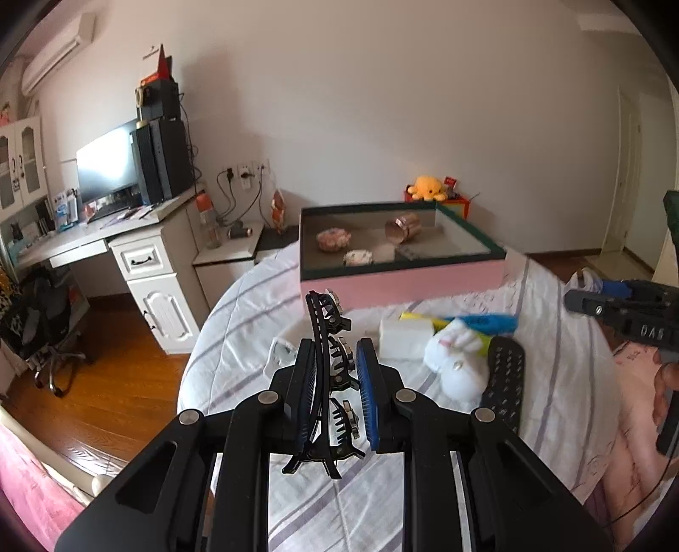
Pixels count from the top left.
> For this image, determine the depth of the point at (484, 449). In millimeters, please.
Looks like 49mm.
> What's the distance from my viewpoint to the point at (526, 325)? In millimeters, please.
250mm from the camera.
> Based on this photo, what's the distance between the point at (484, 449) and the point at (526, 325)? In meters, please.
Best guess: 0.281m.
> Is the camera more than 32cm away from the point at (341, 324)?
No
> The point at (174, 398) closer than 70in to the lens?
Yes
